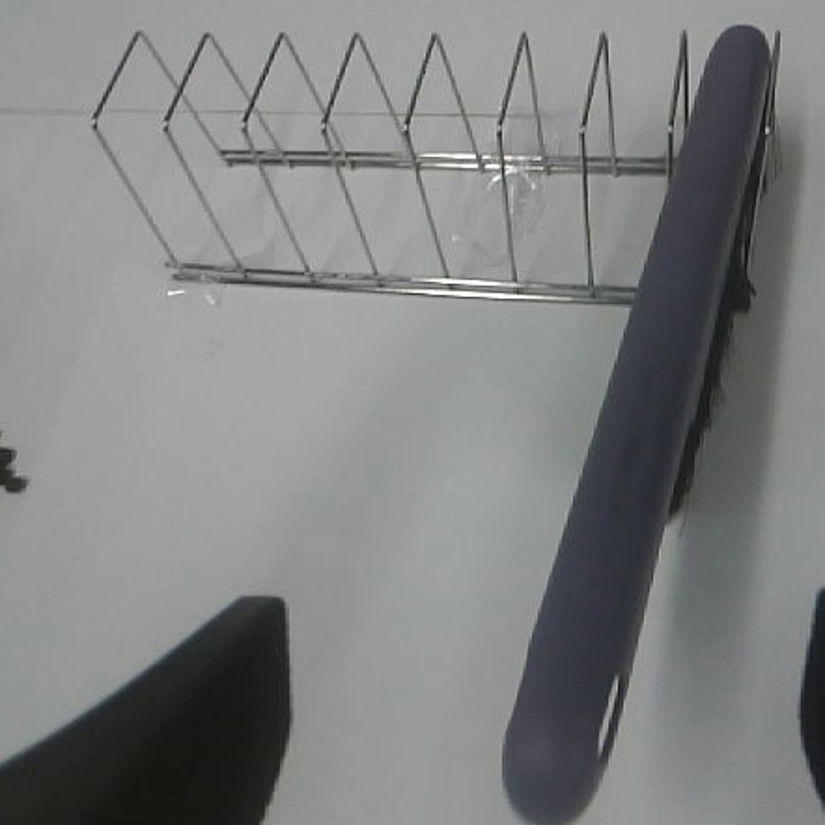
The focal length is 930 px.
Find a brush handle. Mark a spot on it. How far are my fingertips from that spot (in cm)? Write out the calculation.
Where the fingertips would meet: at (545, 658), depth ≈ 12.0 cm
Brush handle: at (594, 598), depth ≈ 25.9 cm
Forward = object depth - fingertip depth = 25.9 - 12.0 = 13.9 cm
Right of the fingertips ≈ 1.4 cm
Down from the fingertips ≈ 1.9 cm
Straight-line distance = √(forward² + right² + down²) = √(13.9² + 1.4² + 1.9²) = 14.1 cm
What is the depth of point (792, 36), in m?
0.53
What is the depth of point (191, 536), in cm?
42.6
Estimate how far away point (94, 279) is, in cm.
50.1
